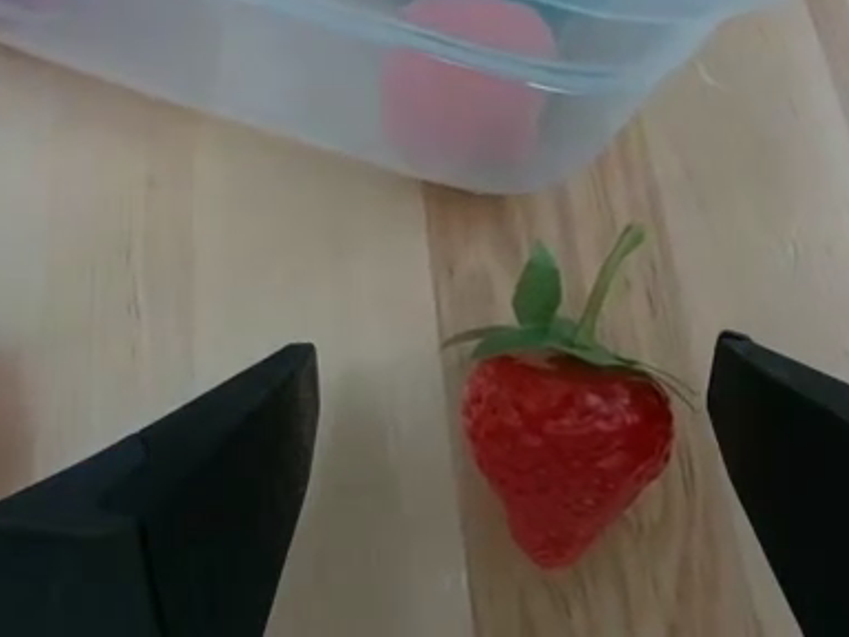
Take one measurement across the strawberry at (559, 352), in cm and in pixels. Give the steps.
True size ≈ 4.9 cm
Opposite edges: (532, 250), (606, 530)
Apparent size = √((606 − 532)² + (530 − 250)²) = 290 px
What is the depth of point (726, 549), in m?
0.119
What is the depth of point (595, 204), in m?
0.139
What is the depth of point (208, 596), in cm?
7.0
